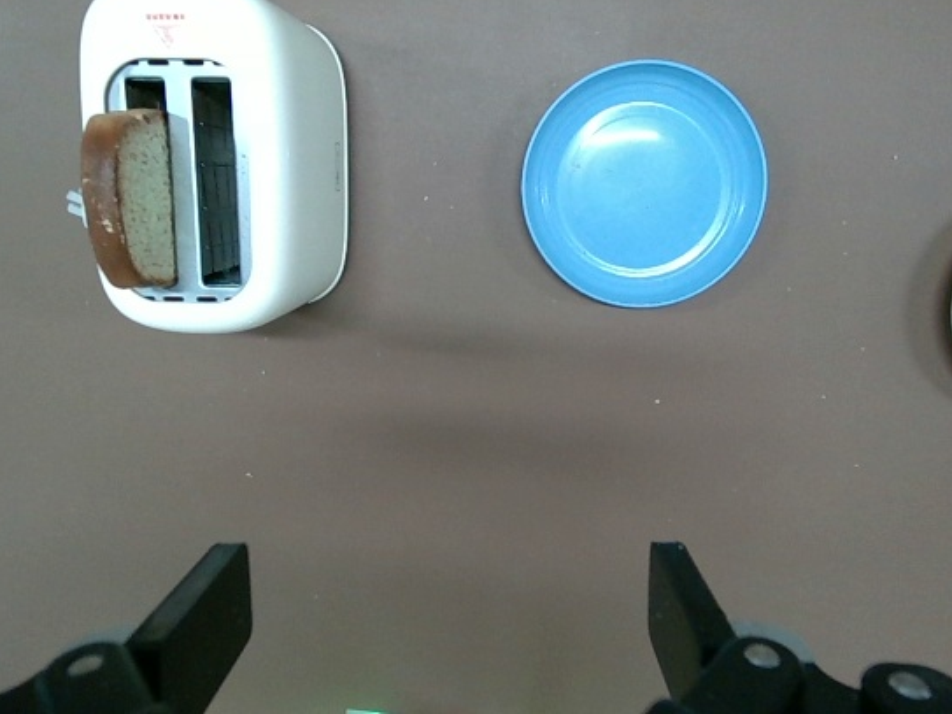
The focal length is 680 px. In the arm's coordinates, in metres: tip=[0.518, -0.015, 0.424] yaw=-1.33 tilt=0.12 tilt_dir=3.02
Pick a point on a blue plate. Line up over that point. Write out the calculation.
Blue plate: pixel (642, 186)
Spot straight below the gripper: (504, 272)
Error right in the picture ≈ 0.115 m
Error up in the picture ≈ 0.072 m
Picture right, in the arm's axes = (cos(yaw), sin(yaw)) = (cos(-1.33), sin(-1.33)) = (0.238, -0.971)
Picture up, in the arm's axes = (-sin(yaw), cos(yaw)) = (0.971, 0.238)
Move = error right × picture right + error up × picture up = 0.115 × (0.238, -0.971) + 0.072 × (0.971, 0.238) = (0.097, -0.095) m
New position = tip + move = (0.518, -0.015) + (0.097, -0.095) = (0.615, -0.110) m
Length of the move = √(0.097² + (-0.095)²) = 0.136 m
Lined up before the move (within 0.02 m)? 0.136 ≥ 0.02, so no
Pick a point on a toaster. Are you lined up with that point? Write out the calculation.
Toaster: pixel (246, 81)
Spot straight below the gripper: (504, 272)
Error right in the picture ≈ -0.150 m
Error up in the picture ≈ 0.145 m
Picture right, in the arm's axes = (cos(yaw), sin(yaw)) = (cos(-1.33), sin(-1.33)) = (0.238, -0.971)
Picture up, in the arm's axes = (-sin(yaw), cos(yaw)) = (0.971, 0.238)
Move = error right × picture right + error up × picture up = -0.150 × (0.238, -0.971) + 0.145 × (0.971, 0.238) = (0.105, 0.180) m
New position = tip + move = (0.518, -0.015) + (0.105, 0.180) = (0.623, 0.165) m
Length of the move = √(0.105² + 0.180²) = 0.208 m
Lined up (within 0.02 m)? 0.208 ≥ 0.02, so no
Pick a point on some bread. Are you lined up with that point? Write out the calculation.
Bread: pixel (125, 151)
Spot straight below the gripper: (504, 272)
Error right in the picture ≈ -0.202 m
Error up in the picture ≈ 0.104 m
Picture right, in the arm's axes = (cos(yaw), sin(yaw)) = (cos(-1.33), sin(-1.33)) = (0.238, -0.971)
Picture up, in the arm's axes = (-sin(yaw), cos(yaw)) = (0.971, 0.238)
Move = error right × picture right + error up × picture up = -0.202 × (0.238, -0.971) + 0.104 × (0.971, 0.238) = (0.053, 0.221) m
New position = tip + move = (0.518, -0.015) + (0.053, 0.221) = (0.571, 0.206) m
Length of the move = √(0.053² + 0.221²) = 0.227 m
Lined up (within 0.02 m)? 0.227 ≥ 0.02, so no
